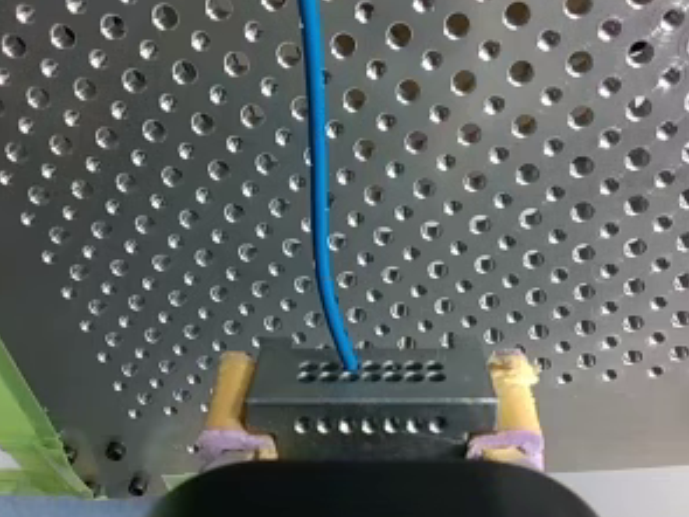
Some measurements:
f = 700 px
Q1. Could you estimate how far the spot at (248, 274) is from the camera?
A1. Its depth is about 31.2 centimetres.

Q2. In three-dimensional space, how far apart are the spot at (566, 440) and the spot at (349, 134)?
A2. The distance is about 19.8 centimetres.

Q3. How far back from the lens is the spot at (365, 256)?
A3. 30.5 centimetres.

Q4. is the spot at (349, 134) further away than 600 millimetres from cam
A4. no

